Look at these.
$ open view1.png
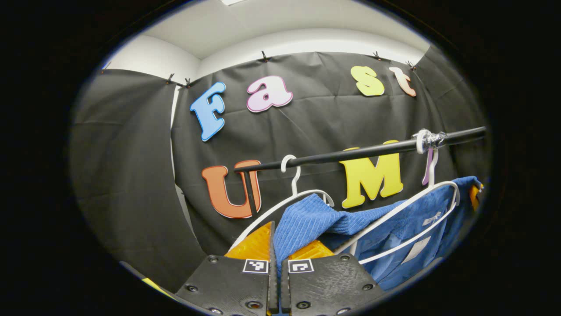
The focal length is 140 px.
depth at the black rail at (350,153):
182 mm
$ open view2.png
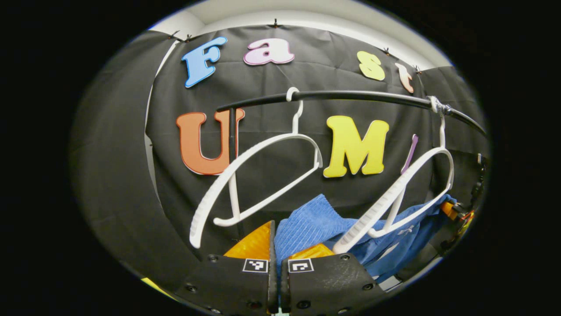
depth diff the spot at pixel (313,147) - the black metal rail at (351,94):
355 mm
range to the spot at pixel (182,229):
542 mm
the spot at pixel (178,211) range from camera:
527 mm
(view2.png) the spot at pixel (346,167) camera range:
544 mm
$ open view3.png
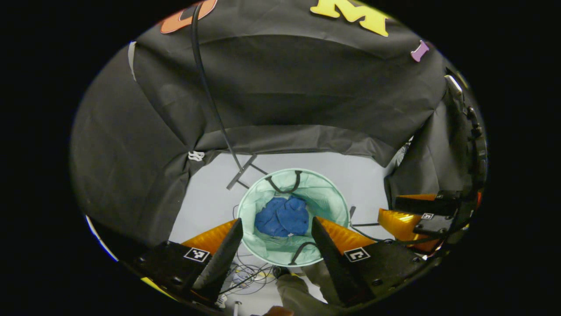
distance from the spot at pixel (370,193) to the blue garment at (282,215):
741 mm
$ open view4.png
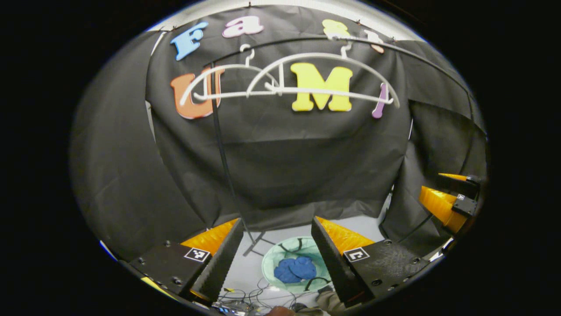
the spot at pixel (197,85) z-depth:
483 mm
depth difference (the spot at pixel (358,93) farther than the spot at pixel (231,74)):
84 mm
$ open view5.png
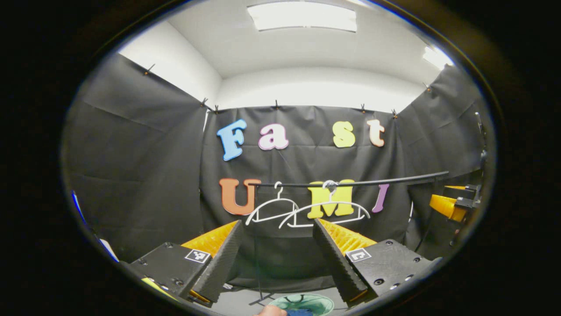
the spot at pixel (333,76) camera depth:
1123 mm
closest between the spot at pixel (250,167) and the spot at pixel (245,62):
the spot at pixel (250,167)
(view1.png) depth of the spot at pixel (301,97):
560 mm
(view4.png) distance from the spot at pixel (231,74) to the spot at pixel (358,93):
631 mm
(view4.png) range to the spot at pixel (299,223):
1027 mm
